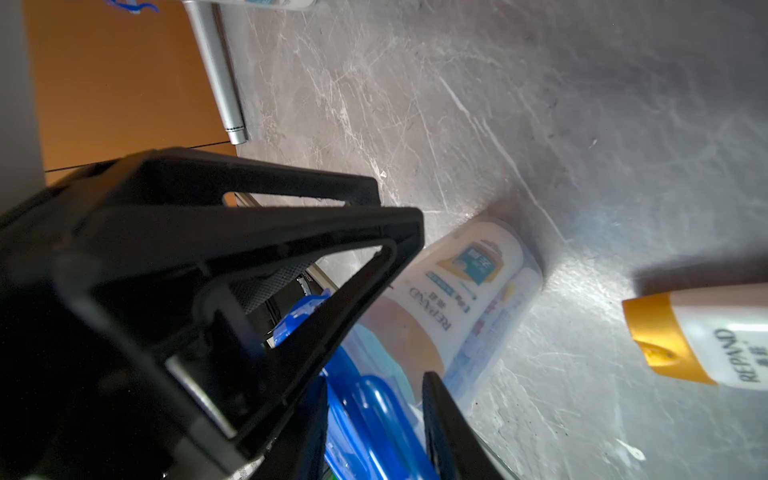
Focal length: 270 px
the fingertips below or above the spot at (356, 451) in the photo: above
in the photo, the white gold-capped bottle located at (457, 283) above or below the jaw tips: above
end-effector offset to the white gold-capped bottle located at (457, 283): right 4.0 cm, up 0.6 cm and forward 4.9 cm
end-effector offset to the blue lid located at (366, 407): left 0.4 cm, down 0.2 cm and back 0.6 cm
